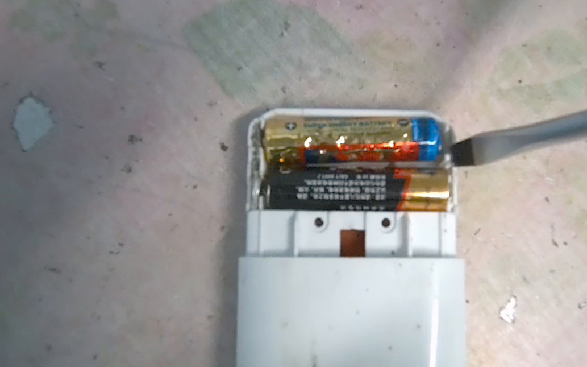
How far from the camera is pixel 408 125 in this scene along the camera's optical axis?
9.2 centimetres

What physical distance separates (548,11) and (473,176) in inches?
2.23

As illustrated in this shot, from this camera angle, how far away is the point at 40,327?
4.09 inches

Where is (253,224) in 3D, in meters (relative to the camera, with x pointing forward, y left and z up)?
(0.091, 0.009, -0.010)

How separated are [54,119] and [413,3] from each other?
0.104m

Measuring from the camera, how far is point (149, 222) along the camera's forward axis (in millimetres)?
107

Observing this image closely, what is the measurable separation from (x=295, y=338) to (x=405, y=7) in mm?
94

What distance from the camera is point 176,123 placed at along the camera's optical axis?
0.365 ft

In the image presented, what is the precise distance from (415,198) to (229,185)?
5.0 cm

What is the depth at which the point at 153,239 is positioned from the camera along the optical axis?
10.6cm

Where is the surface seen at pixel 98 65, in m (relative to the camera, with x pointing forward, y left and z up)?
(0.115, 0.051, 0.029)

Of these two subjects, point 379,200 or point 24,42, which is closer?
point 379,200

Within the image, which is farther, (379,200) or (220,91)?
(220,91)

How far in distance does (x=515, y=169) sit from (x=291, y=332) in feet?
0.259

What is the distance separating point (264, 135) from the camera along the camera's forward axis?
0.314 feet

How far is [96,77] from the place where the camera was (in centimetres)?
11.4

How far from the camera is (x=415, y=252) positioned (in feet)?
0.282

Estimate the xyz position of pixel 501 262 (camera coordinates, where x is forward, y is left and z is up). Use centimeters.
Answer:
(10.2, -6.1, -2.2)

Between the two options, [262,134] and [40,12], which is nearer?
[262,134]

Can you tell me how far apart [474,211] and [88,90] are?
11.1cm

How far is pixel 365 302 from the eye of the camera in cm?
8.2
